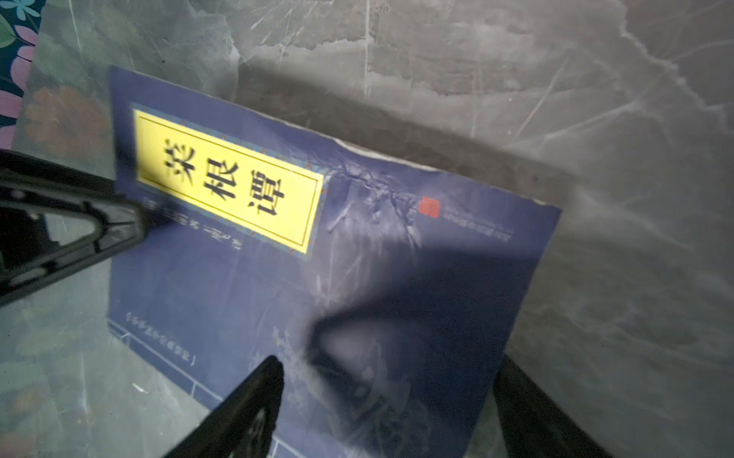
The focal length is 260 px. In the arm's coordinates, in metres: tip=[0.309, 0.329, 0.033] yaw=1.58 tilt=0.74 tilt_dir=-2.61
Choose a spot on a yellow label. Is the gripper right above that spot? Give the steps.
Yellow label: at (250, 188)
Spot straight below the gripper: (382, 366)
Error right in the picture ≈ -0.051 m
Error up in the picture ≈ 0.065 m
Picture right, in the arm's axes = (cos(yaw), sin(yaw)) = (cos(1.58), sin(1.58)) = (-0.009, 1.000)
Picture up, in the arm's axes = (-sin(yaw), cos(yaw)) = (-1.000, -0.009)
Move = error right × picture right + error up × picture up = -0.051 × (-0.009, 1.000) + 0.065 × (-1.000, -0.009) = (-0.065, -0.052) m
Goal = tip + move = (0.309, 0.329) + (-0.065, -0.052) = (0.244, 0.277) m
Length of the move = √((-0.065)² + (-0.052)²) = 0.083 m
Lined up (within 0.02 m)? 0.083 ≥ 0.02, so no
